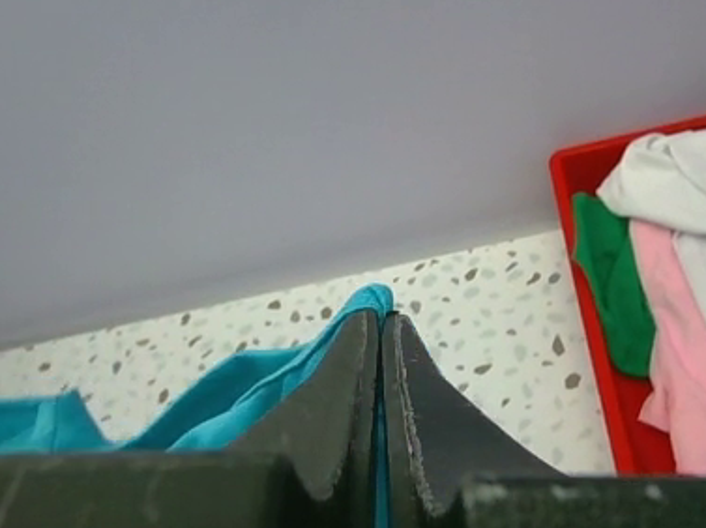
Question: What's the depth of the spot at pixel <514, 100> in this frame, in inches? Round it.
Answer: 30in

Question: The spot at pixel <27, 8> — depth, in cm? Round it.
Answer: 73cm

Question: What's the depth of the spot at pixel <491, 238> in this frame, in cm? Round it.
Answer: 87cm

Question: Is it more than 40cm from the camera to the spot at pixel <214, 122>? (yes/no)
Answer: Yes

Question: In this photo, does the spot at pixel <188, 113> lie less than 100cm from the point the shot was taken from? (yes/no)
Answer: Yes

